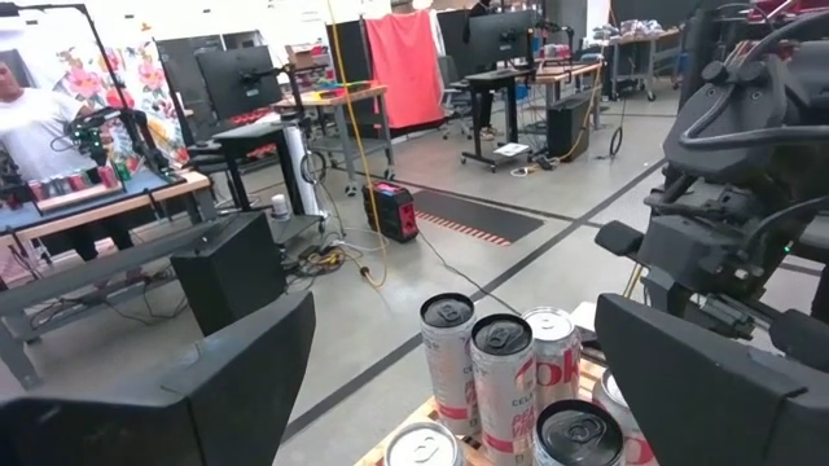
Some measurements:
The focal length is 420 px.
Which way is the white can at (501, 332) from the gripper, left or right?

right

Suppose you drive the end effector forward by 7.2 centimeters. Would you still come up short of the black-topped can at (577, 434)?

yes

if the hand moves 10 centimeters straight ahead, does it still fall short of the white can at (501, 332)

yes

For alignment with the black-topped can at (577, 434), what lateral step should the arm take, in centimetres?

right 9.2 centimeters

